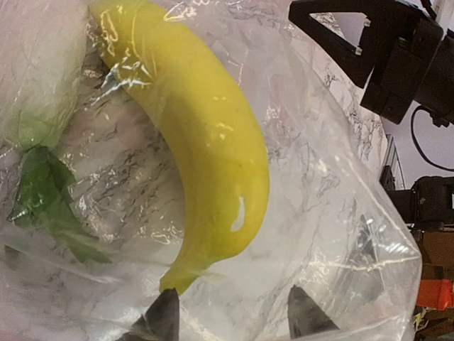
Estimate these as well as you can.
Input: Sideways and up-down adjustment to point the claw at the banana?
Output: Slide 0.037 meters left and 0.094 meters up.
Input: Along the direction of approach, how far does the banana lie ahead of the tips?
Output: That'd be 0.058 meters.
